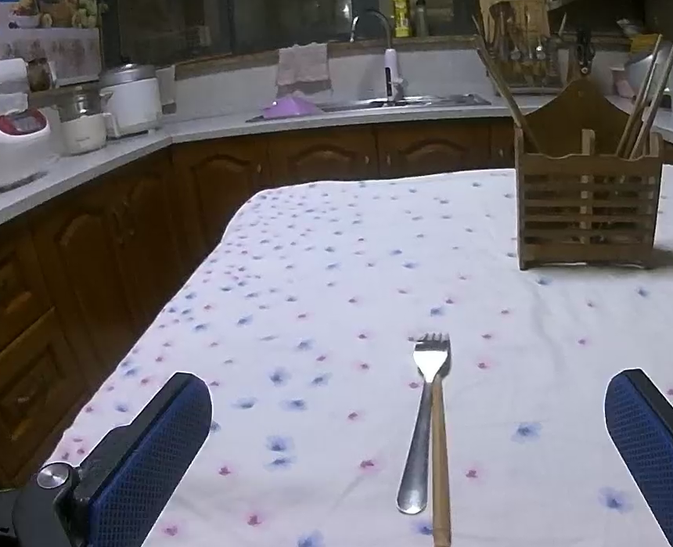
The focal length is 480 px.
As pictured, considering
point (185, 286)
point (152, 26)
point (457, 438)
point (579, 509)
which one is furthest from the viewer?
point (152, 26)

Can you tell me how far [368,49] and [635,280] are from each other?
1.712m

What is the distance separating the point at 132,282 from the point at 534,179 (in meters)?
1.229

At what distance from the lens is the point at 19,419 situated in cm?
84.4

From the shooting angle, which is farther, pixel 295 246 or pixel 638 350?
pixel 295 246

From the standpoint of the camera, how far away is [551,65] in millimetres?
1593

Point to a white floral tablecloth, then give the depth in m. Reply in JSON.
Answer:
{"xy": [310, 302], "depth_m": 0.441}

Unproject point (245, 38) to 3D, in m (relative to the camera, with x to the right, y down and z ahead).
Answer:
(-0.453, -1.074, 2.041)

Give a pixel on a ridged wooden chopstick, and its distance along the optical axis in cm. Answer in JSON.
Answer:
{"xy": [440, 529], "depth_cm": 20.7}

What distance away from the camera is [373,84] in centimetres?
187.8

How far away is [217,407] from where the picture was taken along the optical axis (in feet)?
1.038

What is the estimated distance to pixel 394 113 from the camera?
4.588ft

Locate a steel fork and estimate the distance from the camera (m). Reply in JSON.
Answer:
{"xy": [425, 419], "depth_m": 0.282}

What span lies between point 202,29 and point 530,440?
91.09 inches

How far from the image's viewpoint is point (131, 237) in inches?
53.22

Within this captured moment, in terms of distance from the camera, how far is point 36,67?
59.58 inches

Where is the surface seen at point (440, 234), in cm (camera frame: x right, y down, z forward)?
(12.2, -4.6, 56.2)

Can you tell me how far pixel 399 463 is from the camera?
0.252 metres

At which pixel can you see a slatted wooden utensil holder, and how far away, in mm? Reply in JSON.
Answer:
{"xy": [589, 200], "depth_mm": 408}

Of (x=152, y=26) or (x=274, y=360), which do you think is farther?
(x=152, y=26)

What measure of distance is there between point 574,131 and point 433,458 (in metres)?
0.368
